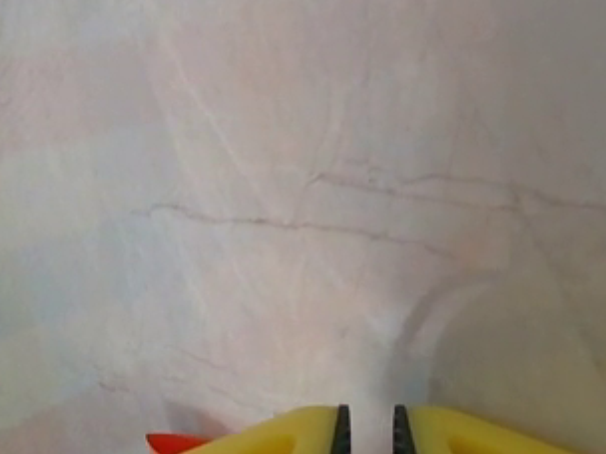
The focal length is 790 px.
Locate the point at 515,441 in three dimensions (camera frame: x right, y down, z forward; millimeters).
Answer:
(21, 21, 79)

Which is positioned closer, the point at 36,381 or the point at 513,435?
the point at 513,435

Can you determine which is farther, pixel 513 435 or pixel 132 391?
pixel 132 391

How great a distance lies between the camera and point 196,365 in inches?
5.58

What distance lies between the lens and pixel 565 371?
0.251ft

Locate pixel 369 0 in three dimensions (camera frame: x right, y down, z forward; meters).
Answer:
(0.007, -0.024, 0.081)

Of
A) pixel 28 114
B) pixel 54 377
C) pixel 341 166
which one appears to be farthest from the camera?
pixel 54 377

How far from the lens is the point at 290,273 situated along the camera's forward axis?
0.358 ft

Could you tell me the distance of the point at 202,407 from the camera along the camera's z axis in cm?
14.5

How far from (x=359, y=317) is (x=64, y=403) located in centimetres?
13.1

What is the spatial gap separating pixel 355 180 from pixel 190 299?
5.3cm

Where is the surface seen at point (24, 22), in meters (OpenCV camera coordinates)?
(-0.055, -0.041, 0.155)

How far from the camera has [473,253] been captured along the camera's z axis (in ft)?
0.267

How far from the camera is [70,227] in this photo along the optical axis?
0.169m

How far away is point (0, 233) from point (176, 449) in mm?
87

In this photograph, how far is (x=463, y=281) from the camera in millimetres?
84

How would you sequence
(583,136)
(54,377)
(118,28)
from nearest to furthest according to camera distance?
(583,136), (118,28), (54,377)

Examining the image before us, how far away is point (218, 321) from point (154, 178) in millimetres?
26

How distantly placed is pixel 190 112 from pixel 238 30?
2.0 centimetres

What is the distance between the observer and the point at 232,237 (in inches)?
4.66

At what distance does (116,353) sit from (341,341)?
79 mm

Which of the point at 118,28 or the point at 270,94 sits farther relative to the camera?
the point at 118,28

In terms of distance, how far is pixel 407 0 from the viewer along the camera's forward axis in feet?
0.253
